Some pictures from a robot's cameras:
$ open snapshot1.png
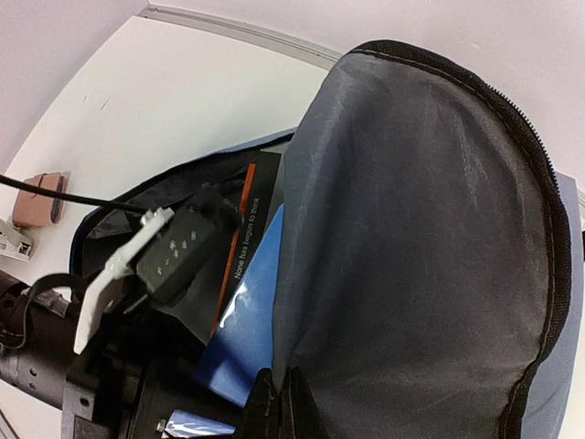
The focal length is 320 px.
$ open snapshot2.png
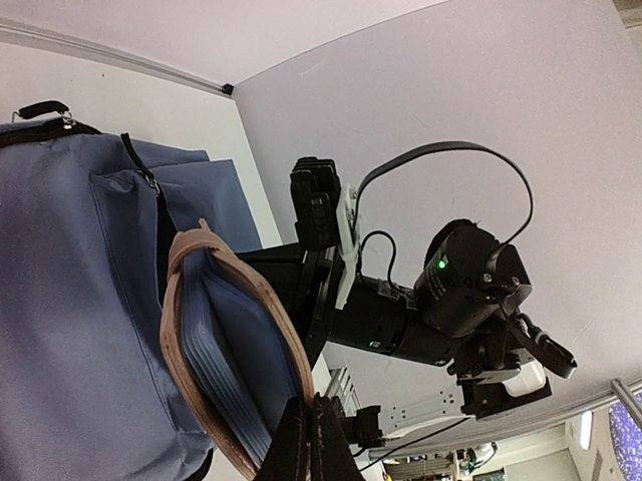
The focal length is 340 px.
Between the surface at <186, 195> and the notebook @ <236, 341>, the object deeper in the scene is the surface at <186, 195>.
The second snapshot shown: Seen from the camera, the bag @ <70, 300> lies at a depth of 18 centimetres.
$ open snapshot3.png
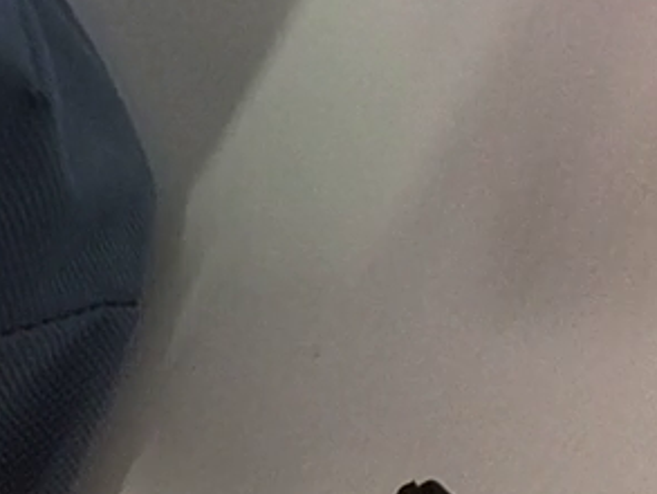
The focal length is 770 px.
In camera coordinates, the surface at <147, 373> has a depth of 13 centimetres.
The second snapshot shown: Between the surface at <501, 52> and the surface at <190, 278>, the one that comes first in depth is the surface at <190, 278>.
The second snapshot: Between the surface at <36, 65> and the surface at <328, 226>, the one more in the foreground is the surface at <328, 226>.
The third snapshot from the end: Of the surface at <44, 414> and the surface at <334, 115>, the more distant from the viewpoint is the surface at <44, 414>.
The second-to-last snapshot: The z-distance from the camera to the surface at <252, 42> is 59 centimetres.
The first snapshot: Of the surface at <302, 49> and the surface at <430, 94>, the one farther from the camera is the surface at <302, 49>.
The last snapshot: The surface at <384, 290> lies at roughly 13 centimetres from the camera.
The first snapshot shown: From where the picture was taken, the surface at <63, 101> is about 44 centimetres away.
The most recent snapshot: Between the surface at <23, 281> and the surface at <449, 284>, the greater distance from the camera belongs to the surface at <449, 284>.
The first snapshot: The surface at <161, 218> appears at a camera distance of 12 centimetres.
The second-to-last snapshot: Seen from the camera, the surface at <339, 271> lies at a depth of 21 centimetres.
